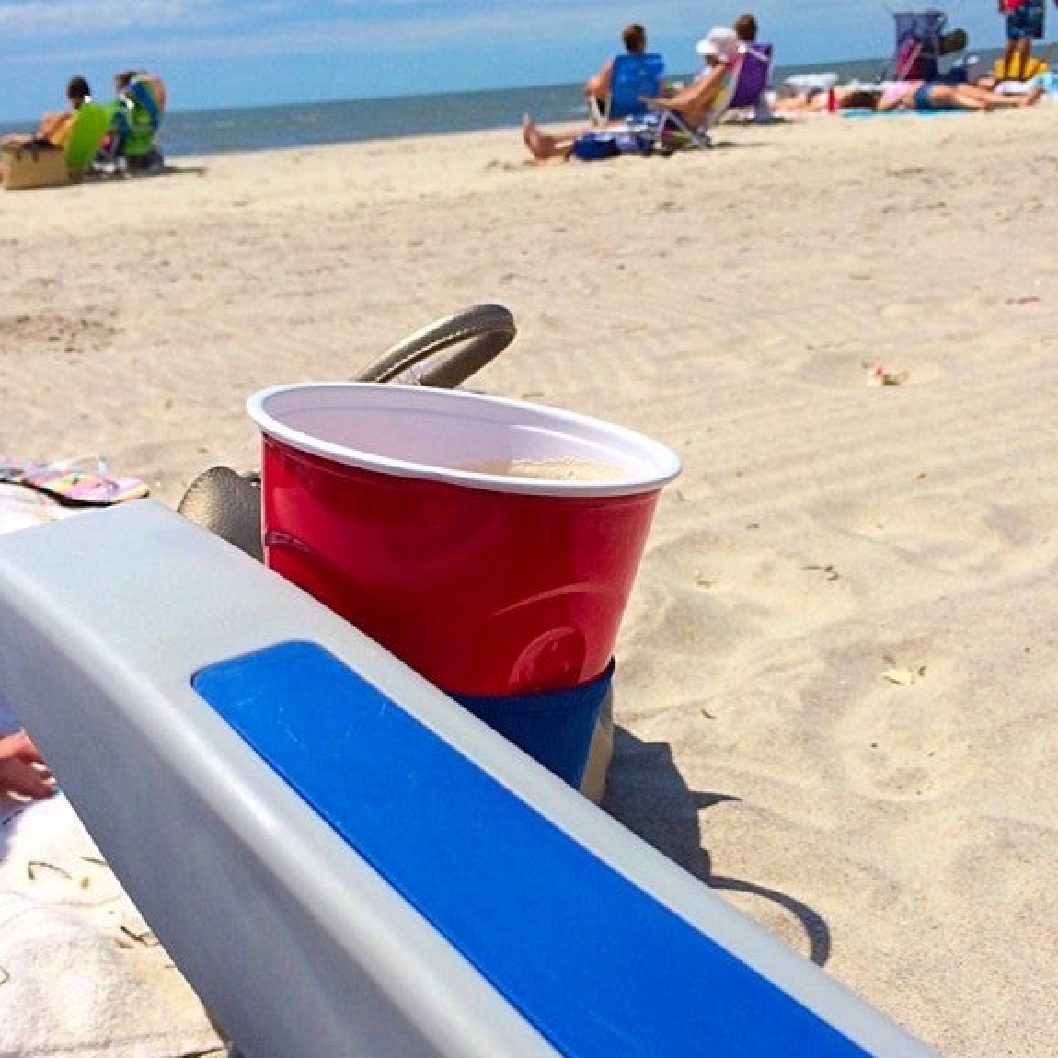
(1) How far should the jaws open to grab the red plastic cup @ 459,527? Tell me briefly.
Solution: Close to 3.3 inches.
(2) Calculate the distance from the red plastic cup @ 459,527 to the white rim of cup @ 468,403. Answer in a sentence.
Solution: The distance is about 2.3 inches.
